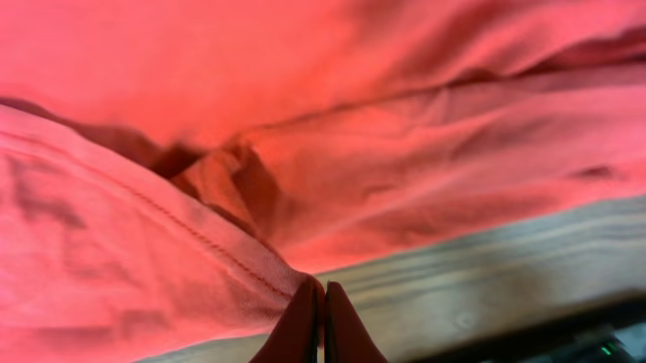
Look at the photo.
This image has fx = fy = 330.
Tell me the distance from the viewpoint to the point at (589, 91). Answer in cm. 16.9 centimeters
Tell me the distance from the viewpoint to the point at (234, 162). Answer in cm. 14.8 centimeters
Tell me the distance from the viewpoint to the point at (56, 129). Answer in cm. 12.6 centimeters
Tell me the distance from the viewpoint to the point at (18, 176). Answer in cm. 13.1 centimeters
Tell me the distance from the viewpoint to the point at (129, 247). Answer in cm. 14.8 centimeters
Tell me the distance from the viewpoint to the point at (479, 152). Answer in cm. 17.1 centimeters
